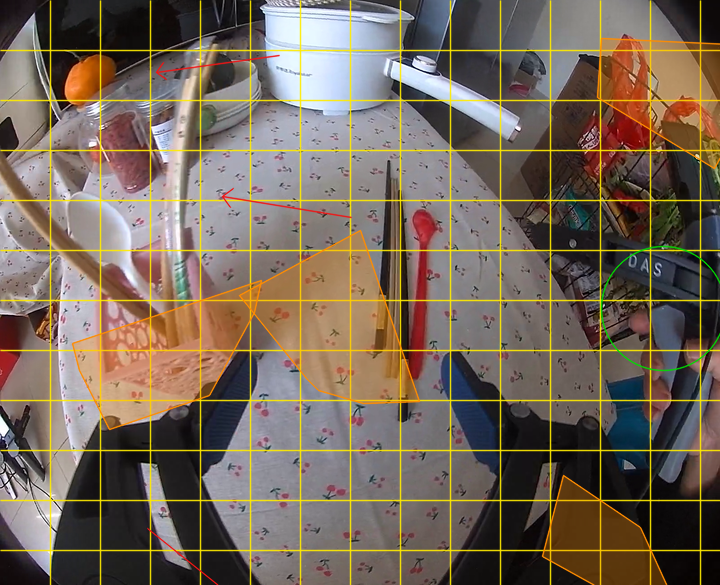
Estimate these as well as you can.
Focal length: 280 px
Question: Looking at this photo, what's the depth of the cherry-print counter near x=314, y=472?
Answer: ~17.5 centimetres

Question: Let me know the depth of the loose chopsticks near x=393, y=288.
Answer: ~25.1 centimetres

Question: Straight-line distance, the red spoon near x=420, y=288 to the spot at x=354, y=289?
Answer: ~6.4 centimetres

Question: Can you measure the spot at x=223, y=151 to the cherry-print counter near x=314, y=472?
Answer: ~38.1 centimetres

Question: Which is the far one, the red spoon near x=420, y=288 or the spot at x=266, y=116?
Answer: the spot at x=266, y=116

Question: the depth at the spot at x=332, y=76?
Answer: ~30.8 centimetres

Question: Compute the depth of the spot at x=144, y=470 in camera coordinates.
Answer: ~14.7 centimetres

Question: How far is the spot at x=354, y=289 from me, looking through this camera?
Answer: ~25.1 centimetres

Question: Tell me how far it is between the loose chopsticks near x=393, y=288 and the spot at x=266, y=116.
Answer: ~33.3 centimetres

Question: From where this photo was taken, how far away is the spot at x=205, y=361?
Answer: ~14.4 centimetres

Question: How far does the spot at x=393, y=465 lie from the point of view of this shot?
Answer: ~18.2 centimetres

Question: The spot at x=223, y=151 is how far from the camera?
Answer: ~31.8 centimetres

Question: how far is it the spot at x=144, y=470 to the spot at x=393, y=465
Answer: ~21.4 centimetres

